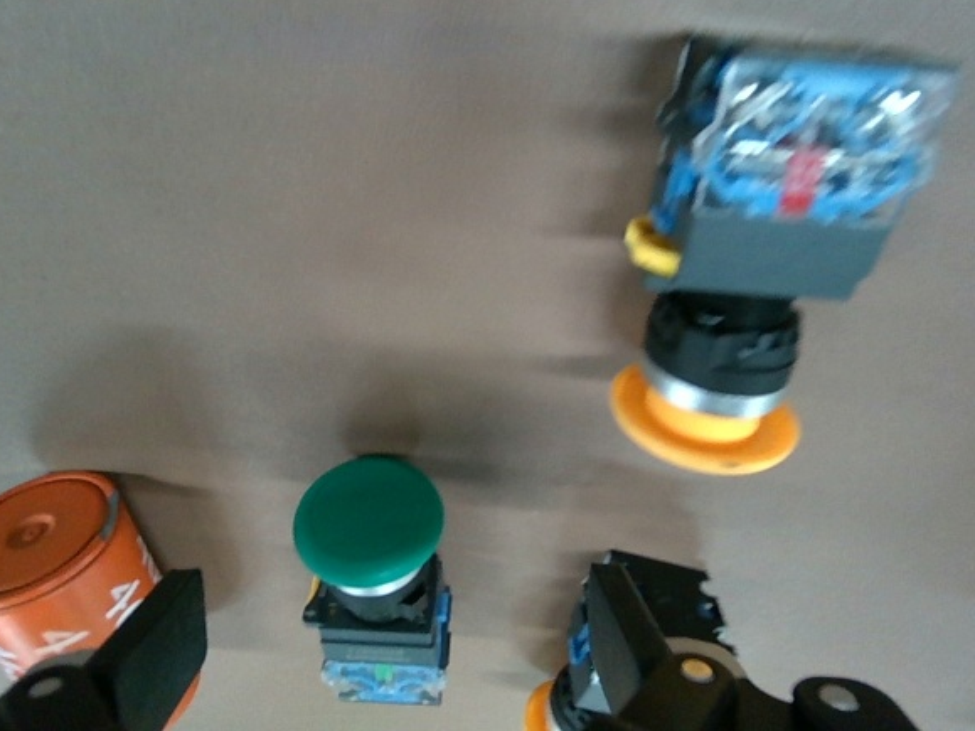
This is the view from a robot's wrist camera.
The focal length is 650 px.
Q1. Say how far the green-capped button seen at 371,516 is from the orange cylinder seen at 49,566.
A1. 0.085 meters

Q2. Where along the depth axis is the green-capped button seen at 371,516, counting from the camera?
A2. 0.164 meters

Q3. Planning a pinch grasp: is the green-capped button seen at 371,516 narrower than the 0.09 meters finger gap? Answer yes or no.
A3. yes

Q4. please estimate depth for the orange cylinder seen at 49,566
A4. 0.167 meters

